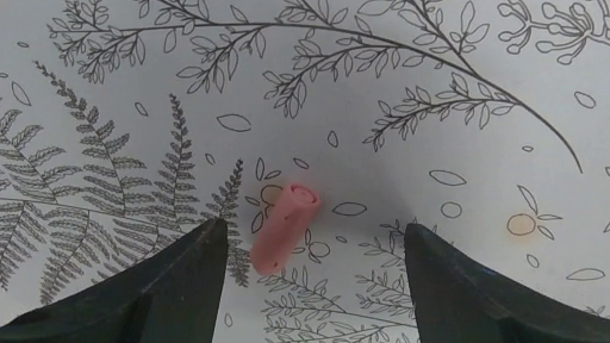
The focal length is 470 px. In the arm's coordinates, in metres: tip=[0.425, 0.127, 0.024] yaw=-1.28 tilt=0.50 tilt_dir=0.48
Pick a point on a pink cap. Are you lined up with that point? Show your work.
Pink cap: pixel (296, 207)
Spot straight below the gripper: (317, 224)
Offset right in the image ≈ -0.006 m
Offset up in the image ≈ 0.008 m
Image right, in the arm's axes = (cos(yaw), sin(yaw)) = (cos(-1.28), sin(-1.28)) = (0.287, -0.958)
Image up, in the arm's axes = (-sin(yaw), cos(yaw)) = (0.958, 0.287)
Move = offset right × image right + offset up × image up = -0.006 × (0.287, -0.958) + 0.008 × (0.958, 0.287) = (0.006, 0.008) m
Goal = tip + move = (0.425, 0.127) + (0.006, 0.008) = (0.431, 0.135) m
Length of the move = √(0.006² + 0.008²) = 0.010 m
Lined up (within 0.02 m)? 0.010 < 0.02, so yes
